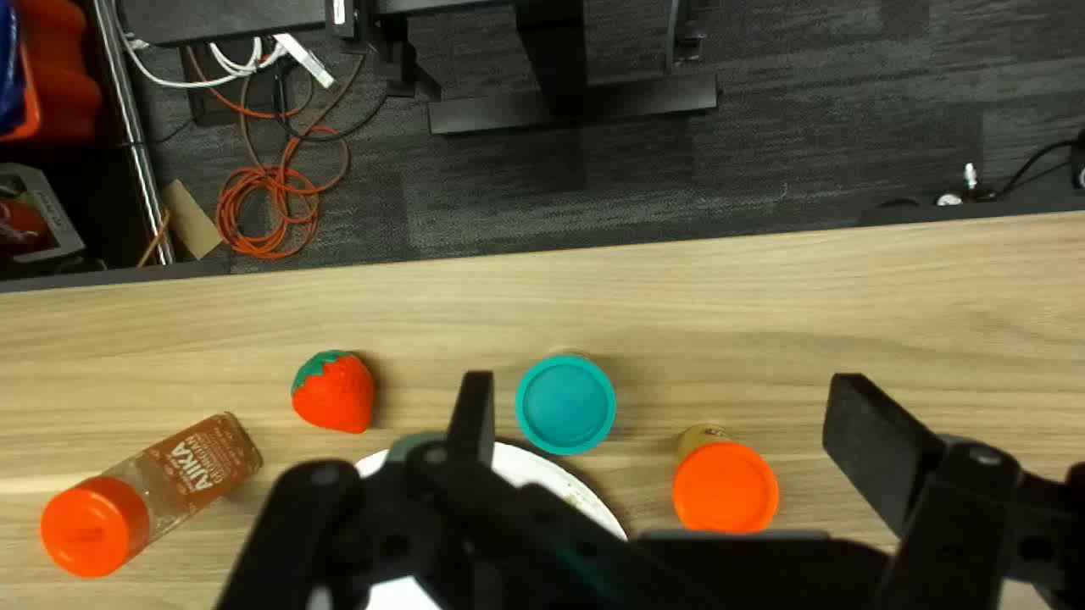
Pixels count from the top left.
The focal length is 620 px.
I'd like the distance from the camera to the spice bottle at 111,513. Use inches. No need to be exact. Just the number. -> 11
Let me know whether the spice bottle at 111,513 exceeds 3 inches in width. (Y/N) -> N
